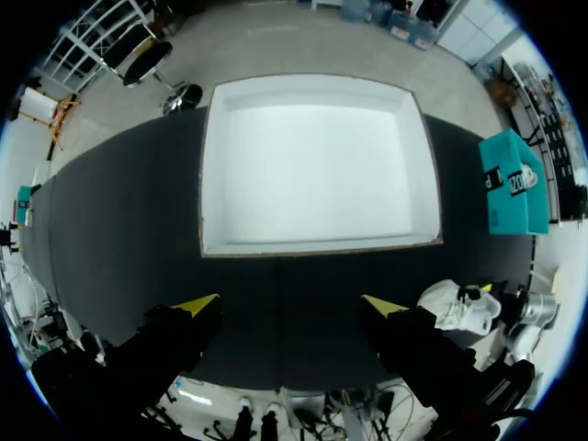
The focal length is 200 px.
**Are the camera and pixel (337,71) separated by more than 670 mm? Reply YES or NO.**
YES

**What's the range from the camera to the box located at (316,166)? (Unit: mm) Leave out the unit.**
350

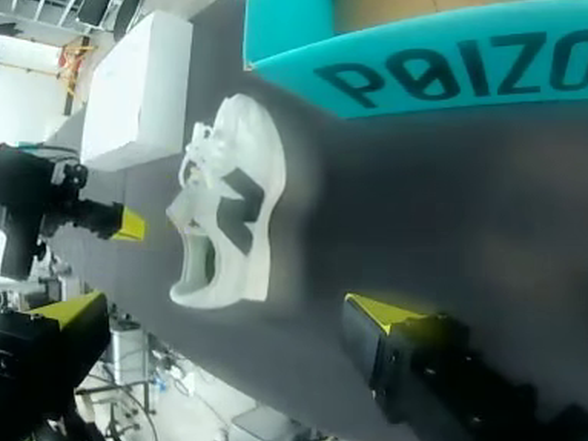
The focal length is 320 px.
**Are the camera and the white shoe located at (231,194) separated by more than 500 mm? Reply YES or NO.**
NO

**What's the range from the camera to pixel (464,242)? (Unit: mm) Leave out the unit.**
284

